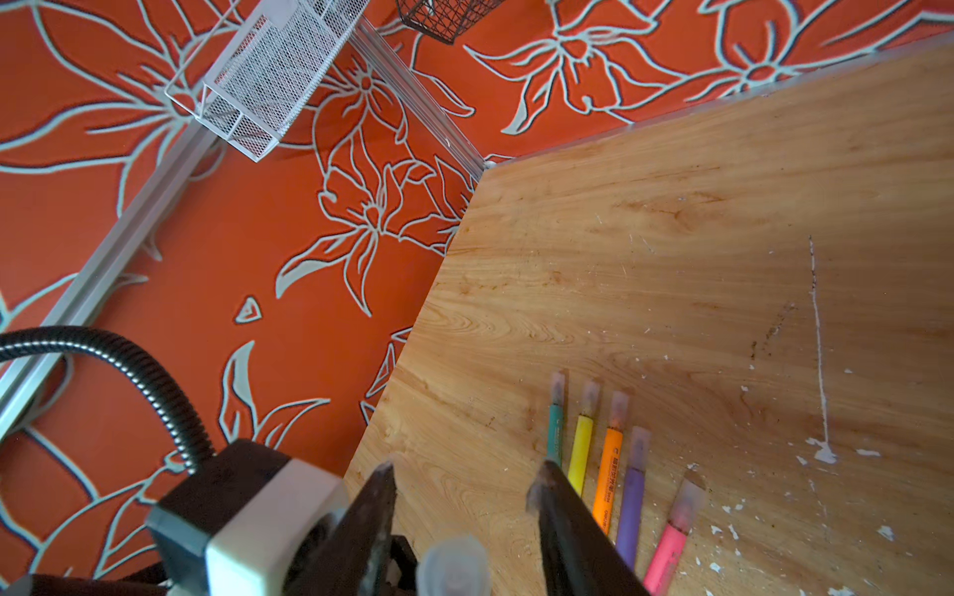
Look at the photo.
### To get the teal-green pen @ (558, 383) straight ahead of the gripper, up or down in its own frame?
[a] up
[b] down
b

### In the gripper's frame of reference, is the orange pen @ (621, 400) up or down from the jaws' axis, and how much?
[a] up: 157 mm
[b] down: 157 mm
b

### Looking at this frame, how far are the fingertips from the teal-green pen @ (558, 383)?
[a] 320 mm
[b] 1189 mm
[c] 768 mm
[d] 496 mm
a

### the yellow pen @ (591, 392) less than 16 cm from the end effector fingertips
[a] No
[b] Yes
a

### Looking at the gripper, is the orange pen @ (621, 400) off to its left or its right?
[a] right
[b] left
a

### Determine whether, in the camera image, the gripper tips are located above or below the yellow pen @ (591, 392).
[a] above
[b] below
b

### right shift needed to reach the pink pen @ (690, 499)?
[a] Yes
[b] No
a

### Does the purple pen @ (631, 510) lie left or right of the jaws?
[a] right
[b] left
a

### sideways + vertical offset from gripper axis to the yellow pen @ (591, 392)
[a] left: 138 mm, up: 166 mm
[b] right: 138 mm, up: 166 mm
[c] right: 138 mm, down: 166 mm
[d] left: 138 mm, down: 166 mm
c

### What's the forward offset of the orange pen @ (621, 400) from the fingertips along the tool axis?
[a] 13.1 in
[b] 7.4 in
b

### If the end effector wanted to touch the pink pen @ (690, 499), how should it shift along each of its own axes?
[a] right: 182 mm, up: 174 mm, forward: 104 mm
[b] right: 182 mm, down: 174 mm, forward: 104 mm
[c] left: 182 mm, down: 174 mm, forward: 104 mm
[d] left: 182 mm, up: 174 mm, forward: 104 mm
b

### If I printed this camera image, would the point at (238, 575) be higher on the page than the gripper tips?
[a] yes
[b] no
b

